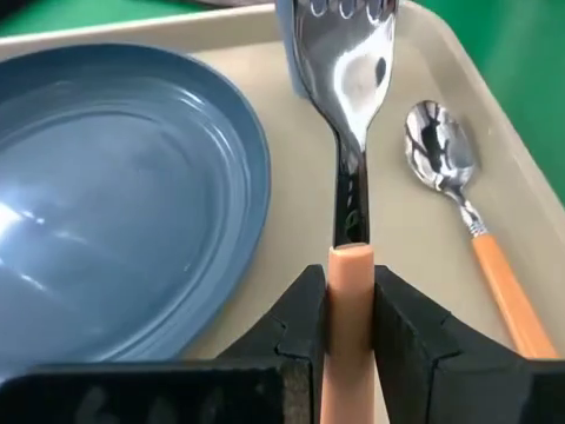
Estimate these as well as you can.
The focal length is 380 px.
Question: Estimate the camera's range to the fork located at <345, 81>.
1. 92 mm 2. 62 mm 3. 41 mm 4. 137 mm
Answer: 1

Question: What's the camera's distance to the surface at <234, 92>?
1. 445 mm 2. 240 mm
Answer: 2

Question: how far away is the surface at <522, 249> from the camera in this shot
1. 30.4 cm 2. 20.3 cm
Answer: 2

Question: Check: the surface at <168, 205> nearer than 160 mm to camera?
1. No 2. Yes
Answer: 1

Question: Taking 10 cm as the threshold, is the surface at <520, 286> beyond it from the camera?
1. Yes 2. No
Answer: 1

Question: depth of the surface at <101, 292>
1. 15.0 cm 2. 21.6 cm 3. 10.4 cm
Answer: 2

